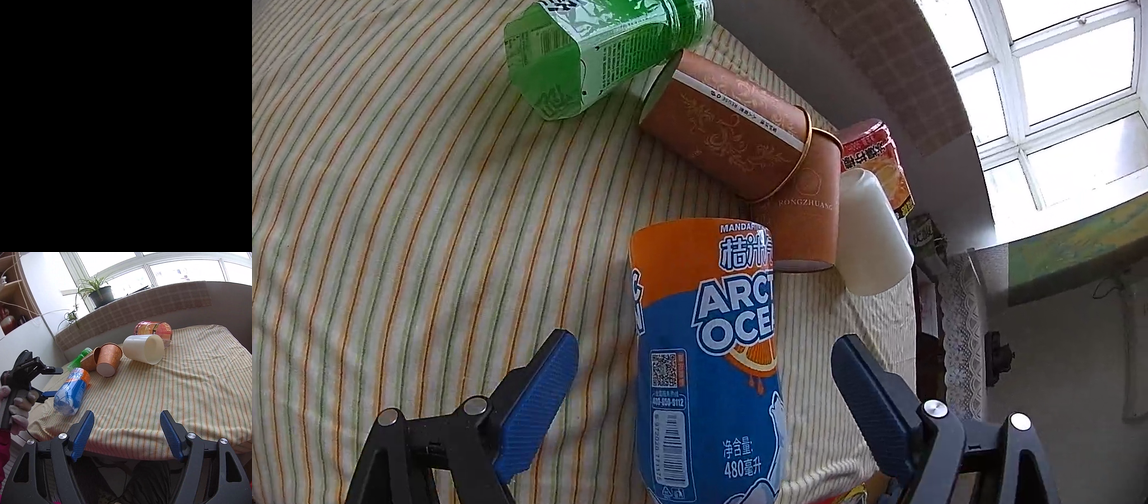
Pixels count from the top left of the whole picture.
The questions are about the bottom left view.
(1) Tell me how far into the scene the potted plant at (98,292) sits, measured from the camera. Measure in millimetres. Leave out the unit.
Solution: 538
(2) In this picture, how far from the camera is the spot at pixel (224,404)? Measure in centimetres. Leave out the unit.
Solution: 13.3
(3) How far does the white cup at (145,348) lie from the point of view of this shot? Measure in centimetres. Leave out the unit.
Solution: 25.6
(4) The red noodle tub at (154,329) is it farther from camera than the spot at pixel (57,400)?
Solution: yes
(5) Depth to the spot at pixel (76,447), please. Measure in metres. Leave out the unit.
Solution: 0.067
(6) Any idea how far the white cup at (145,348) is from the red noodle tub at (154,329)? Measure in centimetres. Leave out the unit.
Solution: 8.3
